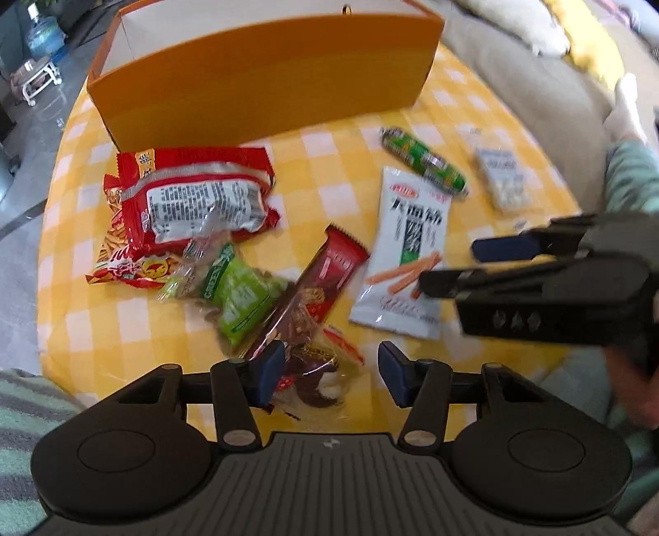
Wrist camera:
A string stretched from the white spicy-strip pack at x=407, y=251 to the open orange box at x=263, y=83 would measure 17.1 cm.
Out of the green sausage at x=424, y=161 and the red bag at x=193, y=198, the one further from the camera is the green sausage.
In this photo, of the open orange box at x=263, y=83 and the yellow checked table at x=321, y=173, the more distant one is the yellow checked table.
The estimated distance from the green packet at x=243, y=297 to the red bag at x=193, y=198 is 7.0 cm.
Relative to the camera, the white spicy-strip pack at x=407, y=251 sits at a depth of 21.8 cm.
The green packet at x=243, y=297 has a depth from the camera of 17.4 cm.
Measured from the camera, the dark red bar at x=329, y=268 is 20.0 cm away.
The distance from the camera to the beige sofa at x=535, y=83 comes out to 40.7 cm.
